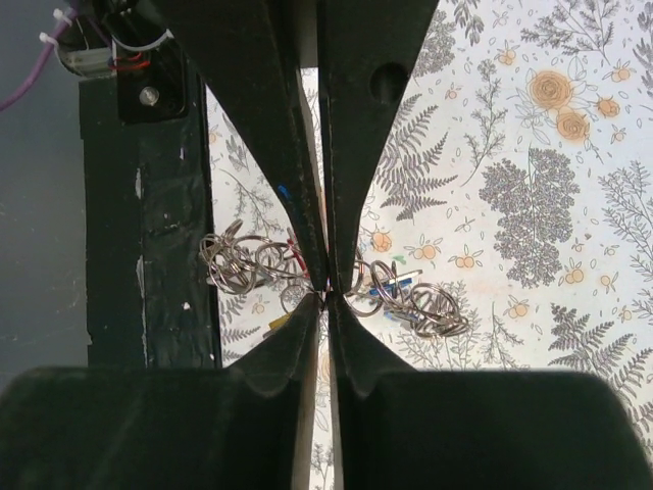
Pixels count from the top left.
> Distance from camera to the point at (77, 39) minus distance to the point at (298, 212): what is it?
30.6 cm
> Distance from camera to the point at (569, 146) minus distance to the point at (271, 402): what is it?
32.9 cm
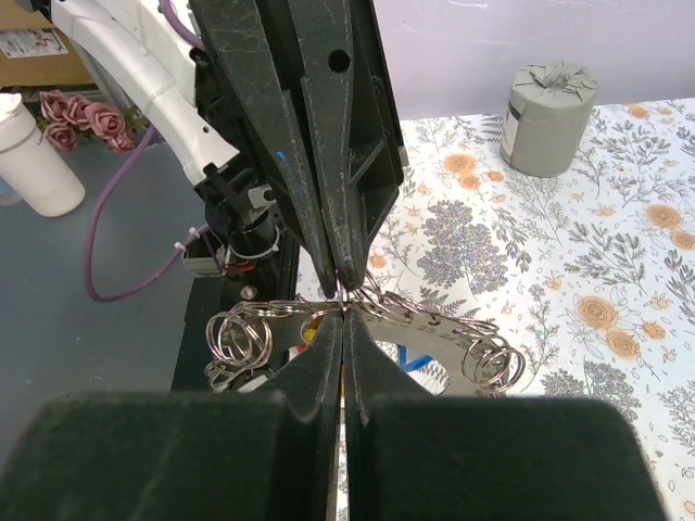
> Distance from camera to the point at (573, 37) minus distance to the point at (311, 197): what is it?
50.9 cm
> Distance from camera to the point at (193, 380) minus distance to the point at (316, 47): what is it?
30.7 cm
